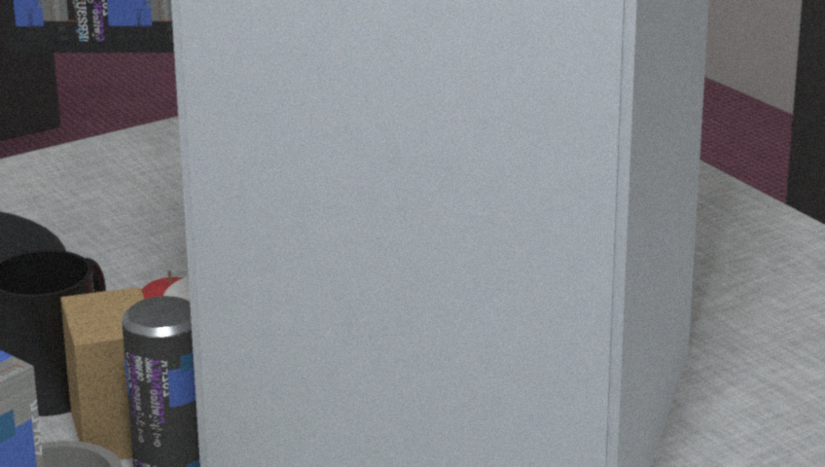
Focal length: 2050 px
Prompt: The surface at (230, 365) and the surface at (426, 432): distance?
Response: The distance is about 13 centimetres.

Prompt: Estimate the distance that separates the surface at (592, 176) and the surface at (10, 140).
Response: About 312 centimetres, straight-line.

Prompt: Given 300 centimetres, is the surface at (128, 46) nearer the camera than that? Yes or no?
Response: yes

